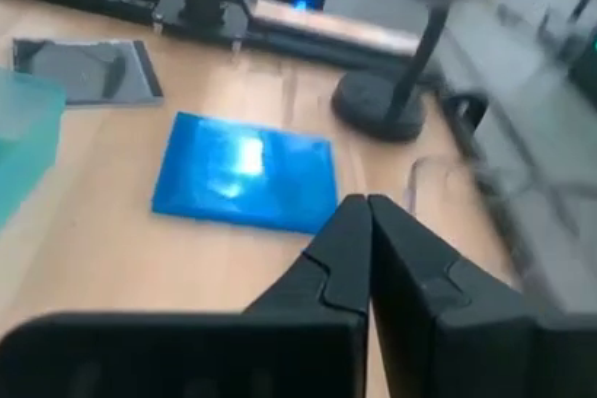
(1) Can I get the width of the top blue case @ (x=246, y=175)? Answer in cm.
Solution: 17.0 centimeters.
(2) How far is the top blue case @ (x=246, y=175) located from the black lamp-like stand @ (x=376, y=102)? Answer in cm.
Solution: 22.2 centimeters.
